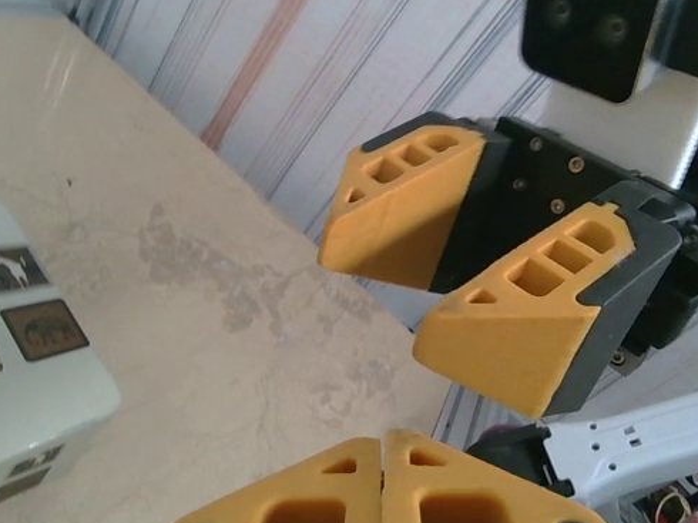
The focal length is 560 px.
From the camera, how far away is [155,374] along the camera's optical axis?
46.9 cm

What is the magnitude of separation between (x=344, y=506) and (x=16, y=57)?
0.730 metres

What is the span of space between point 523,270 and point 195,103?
760 millimetres

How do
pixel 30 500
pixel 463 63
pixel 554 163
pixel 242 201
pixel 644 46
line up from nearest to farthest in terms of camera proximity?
pixel 644 46 → pixel 554 163 → pixel 30 500 → pixel 463 63 → pixel 242 201

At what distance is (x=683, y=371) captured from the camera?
2.216ft

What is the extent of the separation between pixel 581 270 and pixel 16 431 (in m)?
0.297

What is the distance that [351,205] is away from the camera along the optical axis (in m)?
0.151

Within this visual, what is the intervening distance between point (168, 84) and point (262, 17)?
0.600 ft

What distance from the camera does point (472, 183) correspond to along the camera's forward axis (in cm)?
18.0

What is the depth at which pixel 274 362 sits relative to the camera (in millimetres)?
553

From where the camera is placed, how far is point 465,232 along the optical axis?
0.639 feet

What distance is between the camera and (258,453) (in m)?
0.473

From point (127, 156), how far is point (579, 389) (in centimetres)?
60.2

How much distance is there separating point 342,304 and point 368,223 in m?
0.533

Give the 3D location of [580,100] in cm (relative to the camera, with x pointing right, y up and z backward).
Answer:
(7.5, 5.2, -17.4)

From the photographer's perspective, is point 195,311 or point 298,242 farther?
point 298,242

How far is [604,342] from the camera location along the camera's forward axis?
134 millimetres

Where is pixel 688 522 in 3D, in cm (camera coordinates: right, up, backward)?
(41.4, -31.8, -65.4)

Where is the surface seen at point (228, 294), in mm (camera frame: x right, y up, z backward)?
(-124, -34, -581)

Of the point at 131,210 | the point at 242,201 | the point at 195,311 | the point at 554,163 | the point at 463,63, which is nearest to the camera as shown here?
the point at 554,163

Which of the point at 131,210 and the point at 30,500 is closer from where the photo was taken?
the point at 30,500

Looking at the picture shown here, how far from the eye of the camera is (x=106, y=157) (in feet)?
2.011

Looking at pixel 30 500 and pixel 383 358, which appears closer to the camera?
pixel 30 500
